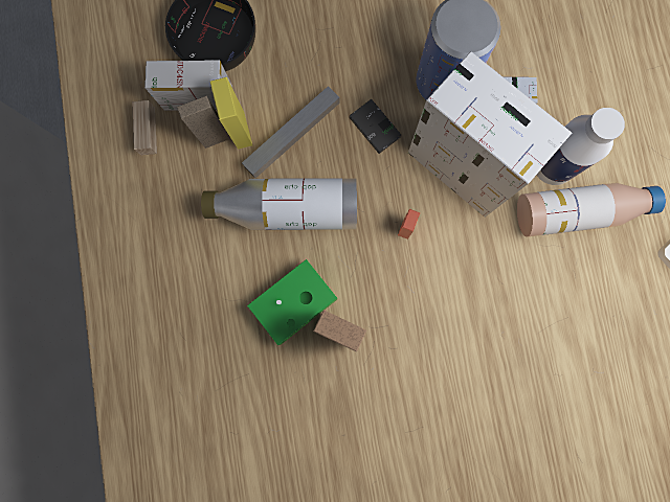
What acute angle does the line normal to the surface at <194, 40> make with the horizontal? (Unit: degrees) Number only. 90
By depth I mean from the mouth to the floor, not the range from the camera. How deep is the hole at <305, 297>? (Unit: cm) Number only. 1.2
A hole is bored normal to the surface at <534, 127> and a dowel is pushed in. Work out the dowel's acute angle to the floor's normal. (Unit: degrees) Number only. 0
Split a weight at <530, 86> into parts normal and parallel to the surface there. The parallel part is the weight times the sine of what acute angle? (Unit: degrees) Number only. 0
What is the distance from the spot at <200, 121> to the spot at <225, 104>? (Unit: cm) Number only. 3.9
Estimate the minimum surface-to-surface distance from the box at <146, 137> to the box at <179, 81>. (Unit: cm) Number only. 1.1
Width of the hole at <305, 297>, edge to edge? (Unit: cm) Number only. 1.4
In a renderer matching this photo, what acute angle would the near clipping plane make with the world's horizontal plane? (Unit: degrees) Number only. 8
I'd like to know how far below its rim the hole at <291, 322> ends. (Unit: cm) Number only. 0.4
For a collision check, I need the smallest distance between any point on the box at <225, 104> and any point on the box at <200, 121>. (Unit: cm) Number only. 0.5
